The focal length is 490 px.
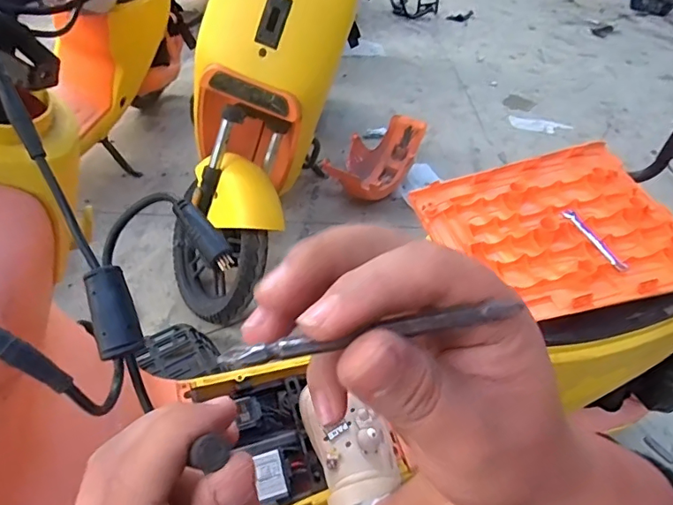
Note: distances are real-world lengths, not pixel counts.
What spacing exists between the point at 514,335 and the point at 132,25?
68.58 inches

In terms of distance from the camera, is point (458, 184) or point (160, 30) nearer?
point (458, 184)

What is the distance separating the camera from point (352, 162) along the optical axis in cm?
171.7

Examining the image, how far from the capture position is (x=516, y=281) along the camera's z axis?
1.863 ft

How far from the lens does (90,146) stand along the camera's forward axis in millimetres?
1627

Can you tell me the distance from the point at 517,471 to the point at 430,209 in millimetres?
504

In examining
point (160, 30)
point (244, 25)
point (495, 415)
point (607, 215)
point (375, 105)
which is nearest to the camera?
point (495, 415)

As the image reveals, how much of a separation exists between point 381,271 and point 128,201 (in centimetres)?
169.5

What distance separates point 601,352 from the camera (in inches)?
21.84

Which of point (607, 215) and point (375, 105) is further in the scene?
point (375, 105)

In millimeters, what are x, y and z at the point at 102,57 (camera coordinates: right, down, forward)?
(-730, -608, 1539)

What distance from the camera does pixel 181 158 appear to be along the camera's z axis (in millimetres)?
1748

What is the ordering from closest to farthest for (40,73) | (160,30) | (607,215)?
1. (40,73)
2. (607,215)
3. (160,30)

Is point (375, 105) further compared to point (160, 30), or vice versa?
point (375, 105)

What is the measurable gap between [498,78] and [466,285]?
2638 mm

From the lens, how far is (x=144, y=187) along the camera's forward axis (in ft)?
5.497

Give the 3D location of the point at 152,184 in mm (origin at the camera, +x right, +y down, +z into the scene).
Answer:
(-626, -233, 1674)

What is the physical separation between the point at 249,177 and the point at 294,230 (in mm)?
448

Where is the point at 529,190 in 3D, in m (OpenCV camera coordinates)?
(0.259, -0.084, 0.661)

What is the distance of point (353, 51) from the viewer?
101.57 inches

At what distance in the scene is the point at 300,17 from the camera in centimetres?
101.2

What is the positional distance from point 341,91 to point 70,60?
1114 millimetres

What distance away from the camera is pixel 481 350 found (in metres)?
0.169
